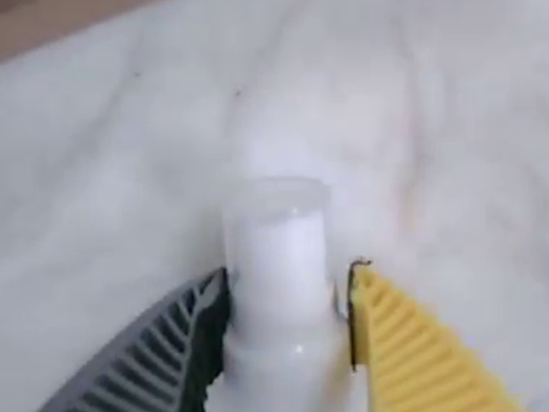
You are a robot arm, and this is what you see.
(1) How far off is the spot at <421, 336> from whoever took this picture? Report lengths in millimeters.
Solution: 108 millimeters
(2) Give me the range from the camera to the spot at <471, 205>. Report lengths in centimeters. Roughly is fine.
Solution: 14 centimeters
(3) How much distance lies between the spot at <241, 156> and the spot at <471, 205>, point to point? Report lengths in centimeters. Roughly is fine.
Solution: 5 centimeters
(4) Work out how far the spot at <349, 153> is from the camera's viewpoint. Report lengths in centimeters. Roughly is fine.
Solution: 14 centimeters
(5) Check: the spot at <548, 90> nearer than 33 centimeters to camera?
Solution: yes
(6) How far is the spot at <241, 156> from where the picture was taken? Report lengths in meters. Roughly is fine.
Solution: 0.14 meters
